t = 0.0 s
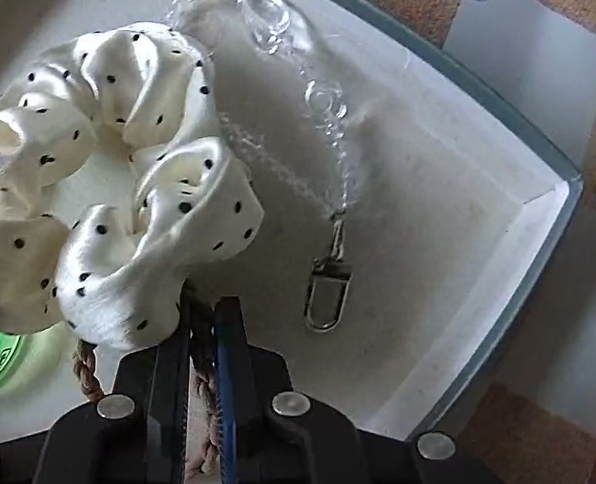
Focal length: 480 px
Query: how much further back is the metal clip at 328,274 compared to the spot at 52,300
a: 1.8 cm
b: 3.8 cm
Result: b: 3.8 cm
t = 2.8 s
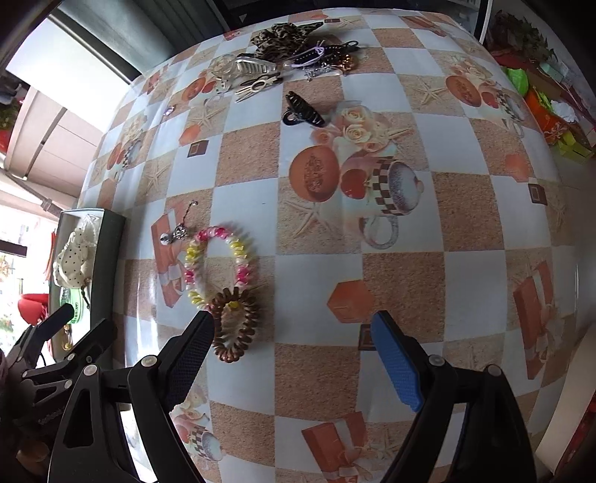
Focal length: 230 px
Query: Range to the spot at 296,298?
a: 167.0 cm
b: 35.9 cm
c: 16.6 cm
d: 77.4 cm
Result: c: 16.6 cm
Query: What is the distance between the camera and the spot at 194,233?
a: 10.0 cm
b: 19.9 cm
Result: b: 19.9 cm
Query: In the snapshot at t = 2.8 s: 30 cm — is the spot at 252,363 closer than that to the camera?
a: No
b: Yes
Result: b: Yes
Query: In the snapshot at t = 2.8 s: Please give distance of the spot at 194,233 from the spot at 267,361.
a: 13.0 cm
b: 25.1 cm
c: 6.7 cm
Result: a: 13.0 cm
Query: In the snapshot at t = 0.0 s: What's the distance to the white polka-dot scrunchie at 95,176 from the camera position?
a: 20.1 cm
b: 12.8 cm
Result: b: 12.8 cm
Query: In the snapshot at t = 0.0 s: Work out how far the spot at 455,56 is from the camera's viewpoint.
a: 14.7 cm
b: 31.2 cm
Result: a: 14.7 cm
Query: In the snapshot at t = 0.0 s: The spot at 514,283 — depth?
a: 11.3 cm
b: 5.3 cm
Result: a: 11.3 cm
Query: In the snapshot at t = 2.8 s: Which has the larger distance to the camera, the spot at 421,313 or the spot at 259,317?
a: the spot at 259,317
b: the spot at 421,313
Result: a: the spot at 259,317
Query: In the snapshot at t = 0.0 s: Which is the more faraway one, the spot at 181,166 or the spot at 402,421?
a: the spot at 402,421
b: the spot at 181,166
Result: a: the spot at 402,421
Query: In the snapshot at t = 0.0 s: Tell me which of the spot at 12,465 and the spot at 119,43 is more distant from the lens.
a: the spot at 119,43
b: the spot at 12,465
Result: a: the spot at 119,43
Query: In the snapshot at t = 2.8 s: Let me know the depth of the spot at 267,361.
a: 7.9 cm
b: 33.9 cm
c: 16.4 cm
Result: c: 16.4 cm
